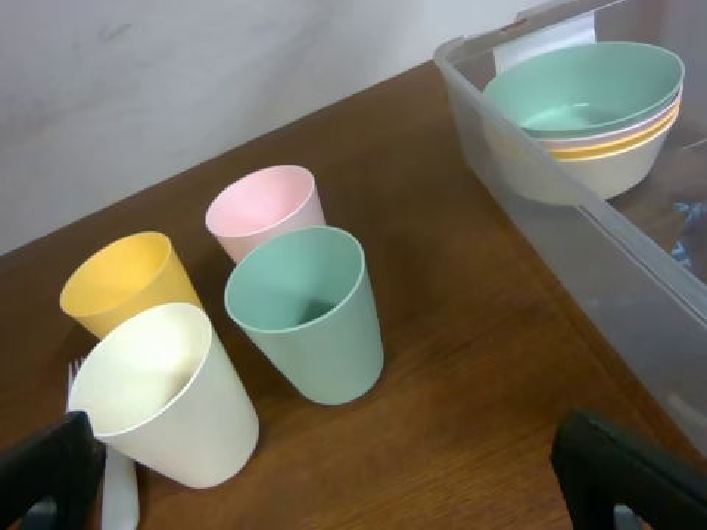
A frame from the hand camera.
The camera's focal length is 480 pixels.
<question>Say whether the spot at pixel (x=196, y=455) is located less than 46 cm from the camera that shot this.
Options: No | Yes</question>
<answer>Yes</answer>
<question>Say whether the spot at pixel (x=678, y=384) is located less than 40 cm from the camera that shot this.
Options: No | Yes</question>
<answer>Yes</answer>
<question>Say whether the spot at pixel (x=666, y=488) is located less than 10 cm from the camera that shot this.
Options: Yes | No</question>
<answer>Yes</answer>
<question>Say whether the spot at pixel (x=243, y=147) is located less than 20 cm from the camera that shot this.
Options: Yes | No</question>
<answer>No</answer>
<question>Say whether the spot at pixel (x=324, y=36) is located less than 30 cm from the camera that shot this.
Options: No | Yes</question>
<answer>No</answer>
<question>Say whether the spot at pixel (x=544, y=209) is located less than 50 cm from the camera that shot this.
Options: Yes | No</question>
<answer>Yes</answer>
